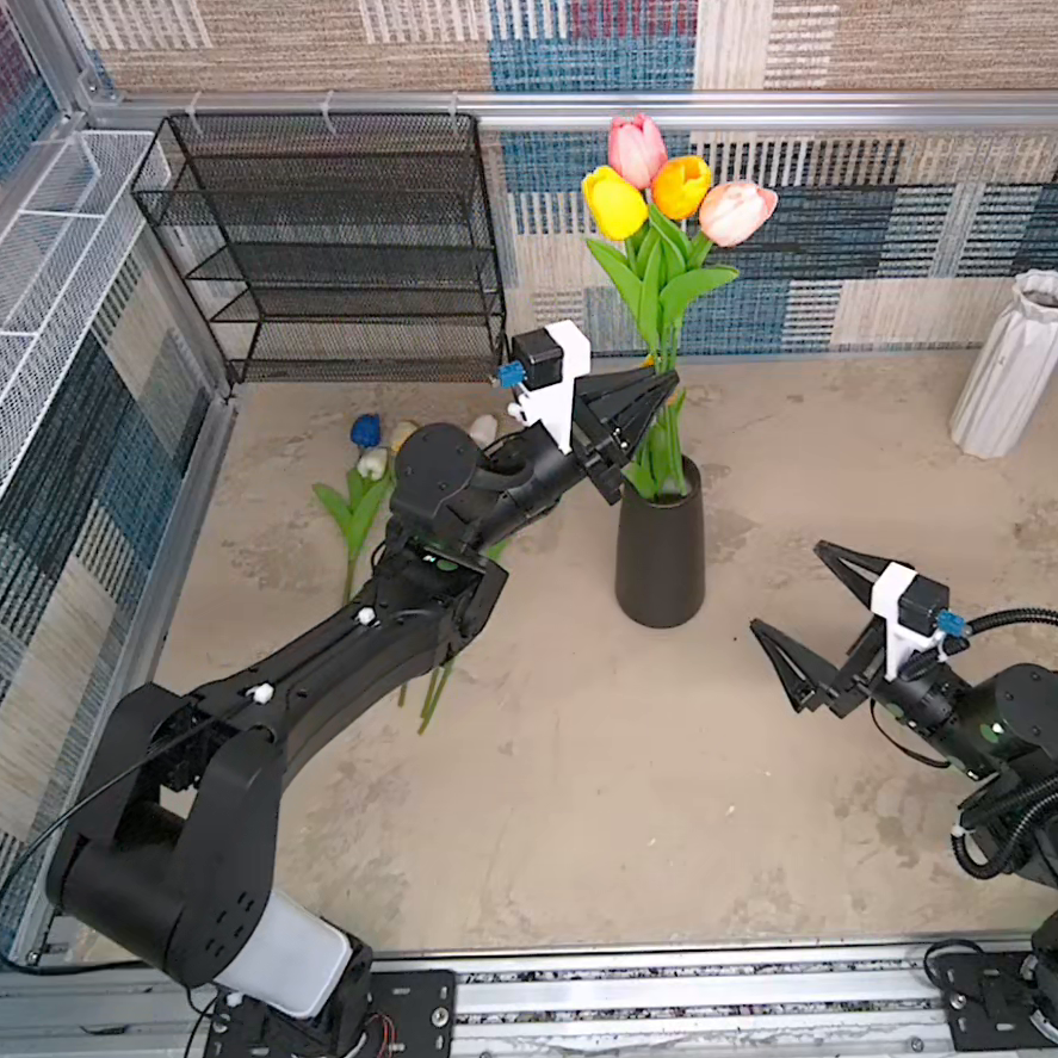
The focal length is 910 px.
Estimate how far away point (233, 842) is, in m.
0.435
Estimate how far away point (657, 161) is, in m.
0.563
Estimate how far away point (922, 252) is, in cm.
117.7
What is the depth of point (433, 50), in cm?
93.6
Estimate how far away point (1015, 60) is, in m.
0.968
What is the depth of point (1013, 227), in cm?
113.9
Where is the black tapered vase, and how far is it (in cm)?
(660, 550), 91.3 cm
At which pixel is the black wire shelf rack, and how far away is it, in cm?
(310, 247), 112.6 cm
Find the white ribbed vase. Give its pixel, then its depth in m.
(1001, 394), 1.050 m
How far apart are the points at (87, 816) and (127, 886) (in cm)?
4.1
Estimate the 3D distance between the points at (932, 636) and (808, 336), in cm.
69.3
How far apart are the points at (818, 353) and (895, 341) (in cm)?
10.7
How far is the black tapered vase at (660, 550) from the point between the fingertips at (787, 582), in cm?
18.8
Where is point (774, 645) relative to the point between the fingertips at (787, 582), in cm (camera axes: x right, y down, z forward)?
-1.5, 4.7, -2.5
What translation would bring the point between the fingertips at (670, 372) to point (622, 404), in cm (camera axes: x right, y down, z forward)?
-3.8, 2.7, -3.7
